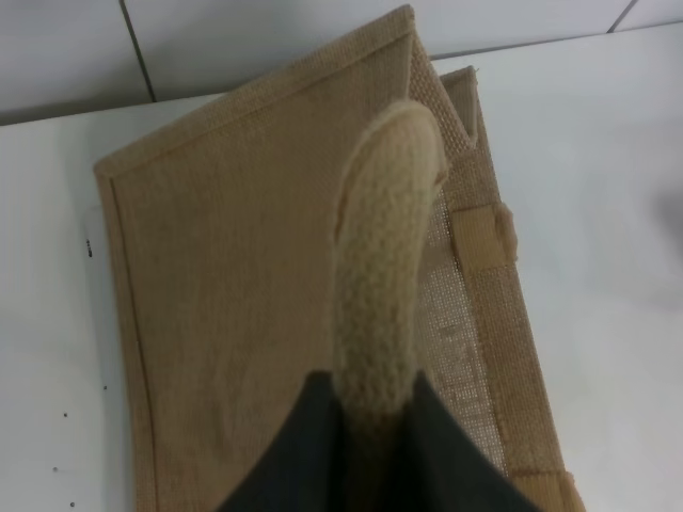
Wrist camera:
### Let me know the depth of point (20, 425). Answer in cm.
44.8 cm

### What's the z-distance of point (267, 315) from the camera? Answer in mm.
406 mm

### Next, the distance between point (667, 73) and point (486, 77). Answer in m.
0.159 m

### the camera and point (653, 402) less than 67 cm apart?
Yep

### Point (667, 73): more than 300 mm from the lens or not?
Yep

